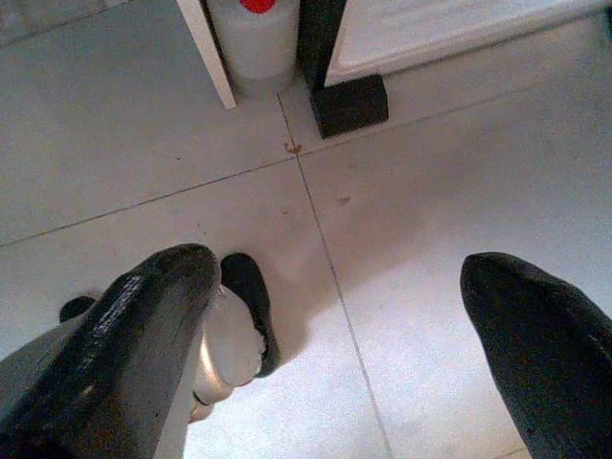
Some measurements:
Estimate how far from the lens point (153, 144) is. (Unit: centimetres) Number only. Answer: 60.3
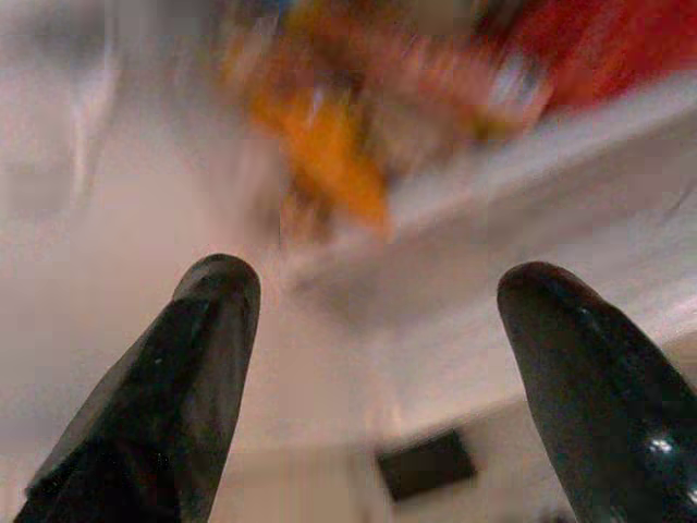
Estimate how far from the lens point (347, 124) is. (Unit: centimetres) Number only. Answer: 23.5
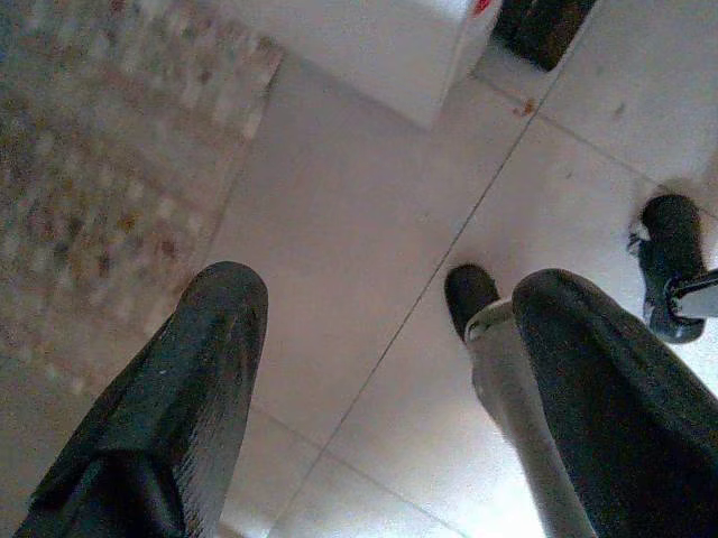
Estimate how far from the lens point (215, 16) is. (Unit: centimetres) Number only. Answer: 59.4
